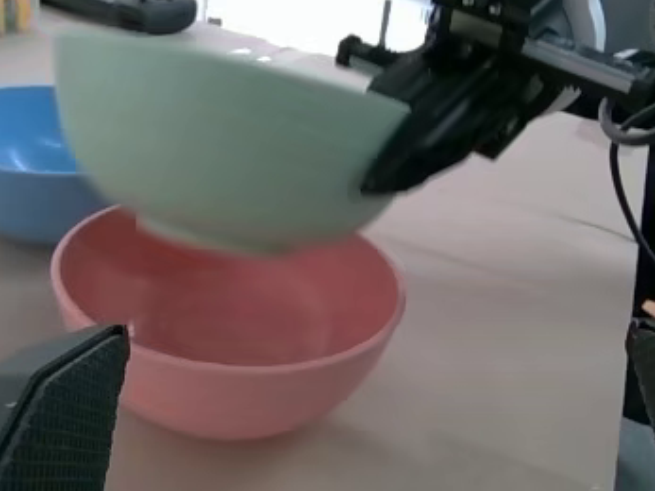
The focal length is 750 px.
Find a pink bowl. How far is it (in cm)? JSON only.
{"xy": [251, 346], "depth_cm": 33.2}
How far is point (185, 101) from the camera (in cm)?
21.7
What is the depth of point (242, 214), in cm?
23.6
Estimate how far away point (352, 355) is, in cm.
25.5
